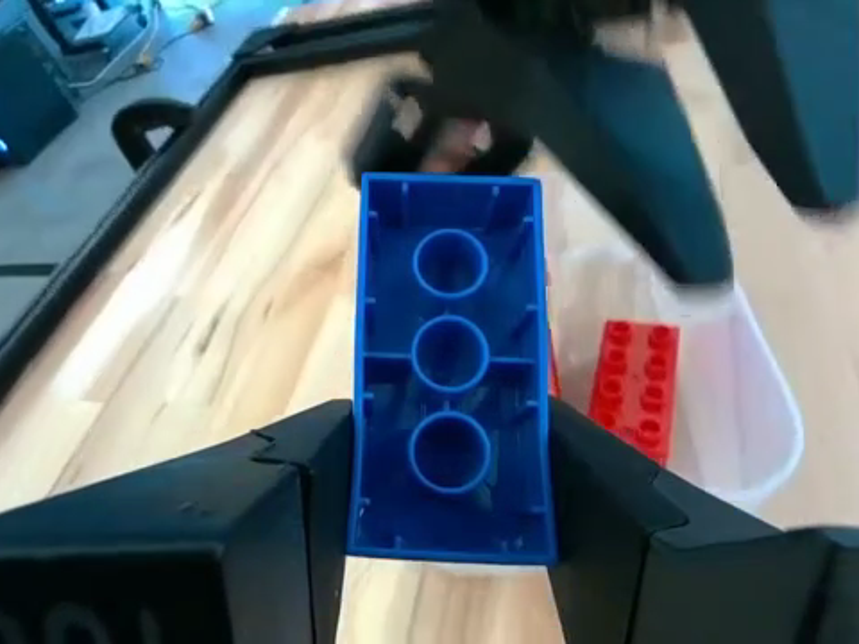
1. Does the blue block have a width larger than 7.7 centimetres? Return a boolean.
False
2. If you measured the blue block with a tape, what would you get along its longest side? Report lengths in cm.
~6.5 centimetres
